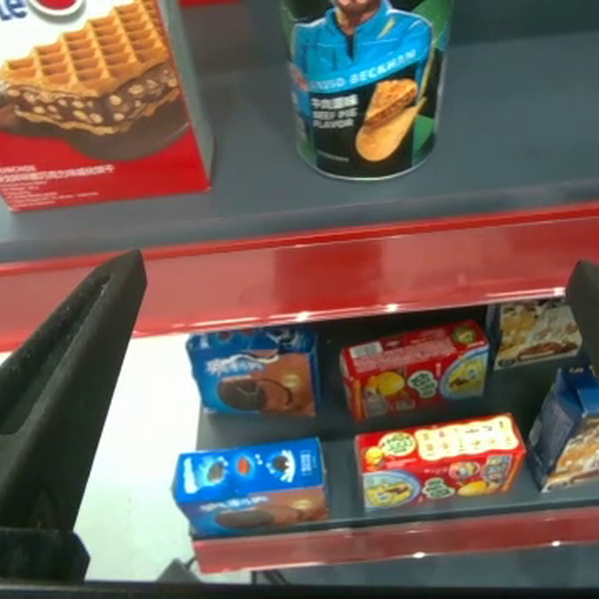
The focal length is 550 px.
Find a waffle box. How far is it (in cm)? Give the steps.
Pixel: (443, 460)
Endpoints: (362, 473), (524, 450)
Apparent size = √((524 − 362)² + (473 − 450)²) = 164 px
Physical size ≈ 14.4 cm
Depth = focal length × physical size ÷ apparent size = 550 × 14.4 ÷ 164 = 48.3 cm
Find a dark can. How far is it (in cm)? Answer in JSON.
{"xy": [366, 44], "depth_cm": 19.9}
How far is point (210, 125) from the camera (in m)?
0.272
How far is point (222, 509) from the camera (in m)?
0.493
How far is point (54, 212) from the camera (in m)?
0.248
